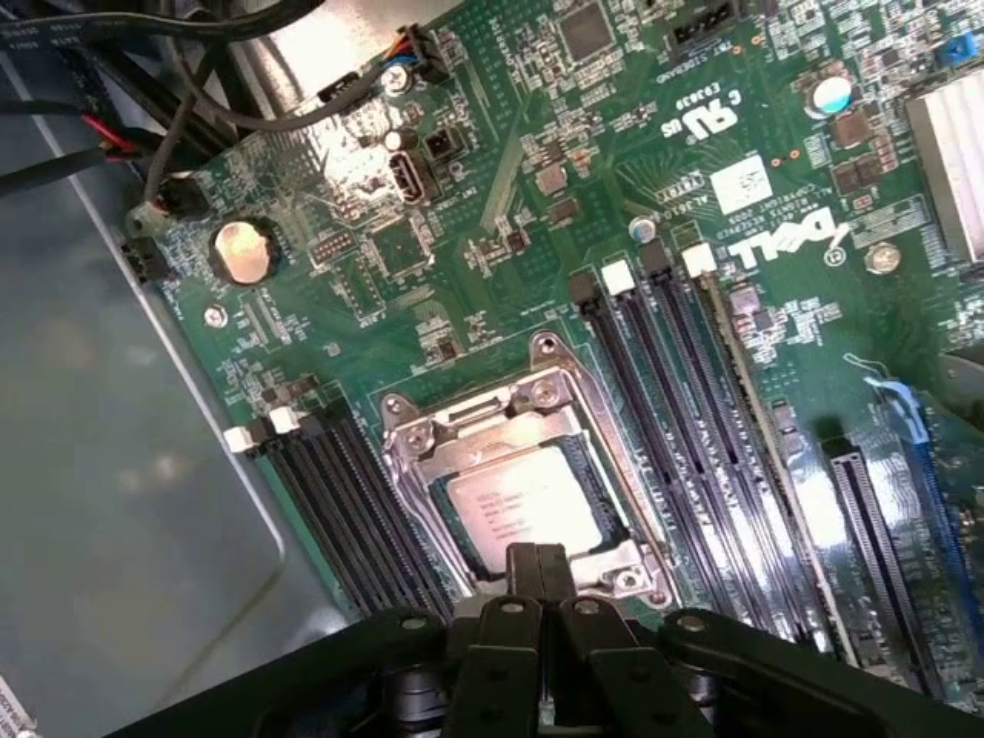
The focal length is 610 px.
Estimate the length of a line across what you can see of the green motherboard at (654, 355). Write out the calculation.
True size ≈ 22.8 cm
Opposite edges: (196, 355), (957, 355)
Size in the image = 957 - 196 = 761 px
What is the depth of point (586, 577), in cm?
20.1
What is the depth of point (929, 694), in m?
0.185
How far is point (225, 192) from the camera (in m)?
0.195
